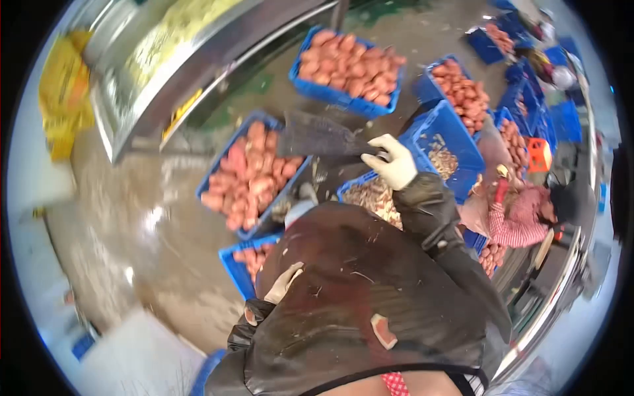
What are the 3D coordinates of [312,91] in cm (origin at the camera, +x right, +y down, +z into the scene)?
(-3.1, -57.5, 103.3)

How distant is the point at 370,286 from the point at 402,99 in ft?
4.539

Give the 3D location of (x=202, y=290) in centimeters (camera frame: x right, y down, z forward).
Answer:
(-94.3, 78.6, 131.0)

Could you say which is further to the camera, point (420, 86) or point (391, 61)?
point (420, 86)

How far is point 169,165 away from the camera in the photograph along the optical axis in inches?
46.62

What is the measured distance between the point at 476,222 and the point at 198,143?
5.973 ft

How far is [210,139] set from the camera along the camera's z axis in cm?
120.6

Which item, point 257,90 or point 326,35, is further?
point 257,90

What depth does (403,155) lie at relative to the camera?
35.2 cm

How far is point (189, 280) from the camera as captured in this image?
1346 millimetres

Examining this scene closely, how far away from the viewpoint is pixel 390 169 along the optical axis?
13.61 inches

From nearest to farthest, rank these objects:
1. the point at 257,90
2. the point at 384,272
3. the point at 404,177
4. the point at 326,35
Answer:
the point at 384,272 → the point at 404,177 → the point at 326,35 → the point at 257,90

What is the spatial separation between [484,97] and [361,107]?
3.108 feet

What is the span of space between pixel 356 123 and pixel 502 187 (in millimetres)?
1010

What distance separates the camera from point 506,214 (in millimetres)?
791

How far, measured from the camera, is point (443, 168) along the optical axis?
126.5 centimetres

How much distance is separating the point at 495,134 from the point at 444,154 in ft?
1.492

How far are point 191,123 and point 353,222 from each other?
129.7 centimetres

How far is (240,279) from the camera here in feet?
3.464

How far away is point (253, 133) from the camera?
0.933 meters

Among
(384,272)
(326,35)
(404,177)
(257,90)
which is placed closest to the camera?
(384,272)

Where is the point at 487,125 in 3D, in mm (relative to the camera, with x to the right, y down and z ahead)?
(1152, -470, 956)

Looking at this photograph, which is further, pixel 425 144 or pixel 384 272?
pixel 425 144
